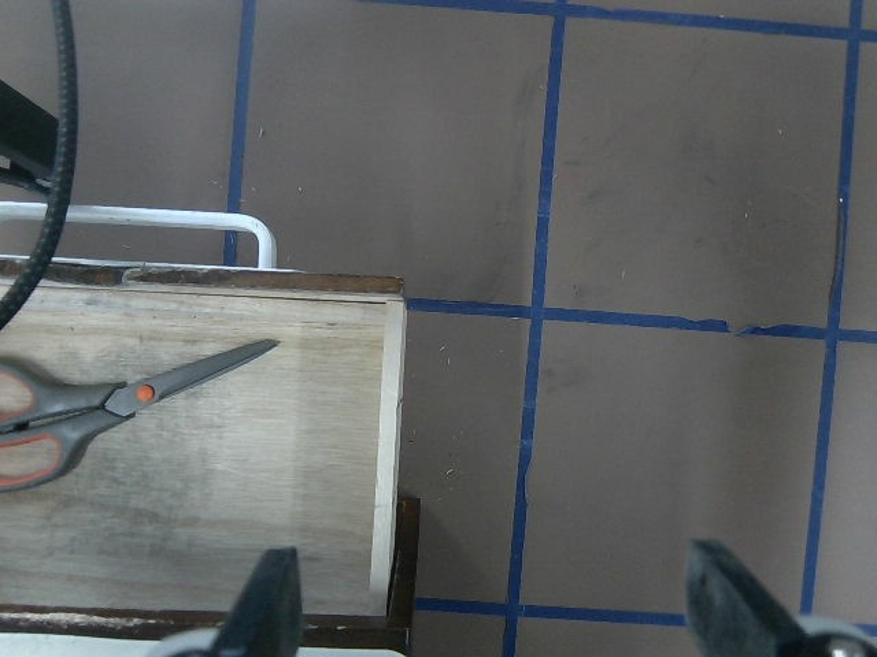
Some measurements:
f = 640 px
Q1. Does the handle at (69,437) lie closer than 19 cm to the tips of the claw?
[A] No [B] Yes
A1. A

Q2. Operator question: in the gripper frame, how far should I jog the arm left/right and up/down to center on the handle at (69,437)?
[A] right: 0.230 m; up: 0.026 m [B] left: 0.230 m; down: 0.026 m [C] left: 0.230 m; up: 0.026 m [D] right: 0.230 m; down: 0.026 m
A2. B

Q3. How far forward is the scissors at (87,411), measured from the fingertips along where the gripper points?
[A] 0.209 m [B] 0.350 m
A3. A

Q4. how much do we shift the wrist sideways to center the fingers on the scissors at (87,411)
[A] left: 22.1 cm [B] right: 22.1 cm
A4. A

